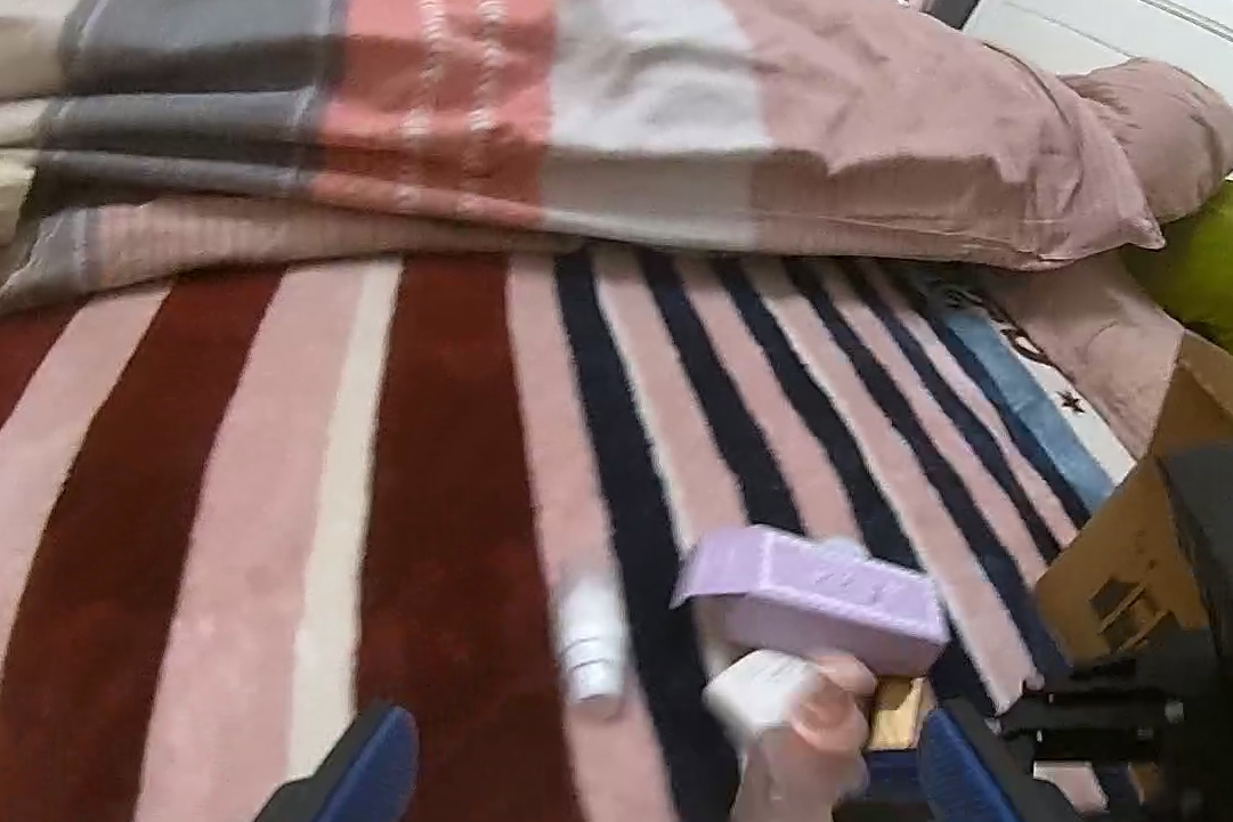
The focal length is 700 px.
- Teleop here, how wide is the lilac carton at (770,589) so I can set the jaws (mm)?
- 45 mm
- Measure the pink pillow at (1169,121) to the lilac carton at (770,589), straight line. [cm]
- 71.9 cm
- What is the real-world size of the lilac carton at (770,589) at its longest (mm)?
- 110 mm
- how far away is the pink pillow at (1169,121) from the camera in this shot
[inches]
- 20.3 in
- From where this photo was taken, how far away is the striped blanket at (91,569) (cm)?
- 20.7 cm
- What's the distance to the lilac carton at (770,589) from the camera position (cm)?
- 26.1 cm
